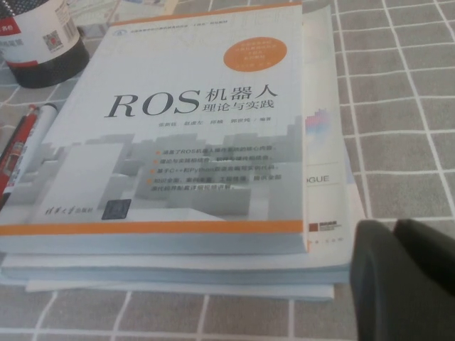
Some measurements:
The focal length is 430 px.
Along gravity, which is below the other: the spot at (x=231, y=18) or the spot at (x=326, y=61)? the spot at (x=326, y=61)
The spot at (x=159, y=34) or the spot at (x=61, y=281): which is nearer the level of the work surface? the spot at (x=61, y=281)
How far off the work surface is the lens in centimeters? 21.6 centimeters
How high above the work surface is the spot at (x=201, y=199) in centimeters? 3.8 centimeters
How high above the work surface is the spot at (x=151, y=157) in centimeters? 3.9 centimeters
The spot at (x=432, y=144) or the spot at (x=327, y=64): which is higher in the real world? the spot at (x=327, y=64)
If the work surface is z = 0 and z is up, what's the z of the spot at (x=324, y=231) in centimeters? 2.1 centimeters
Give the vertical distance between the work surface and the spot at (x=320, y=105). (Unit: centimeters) 2.1 centimeters
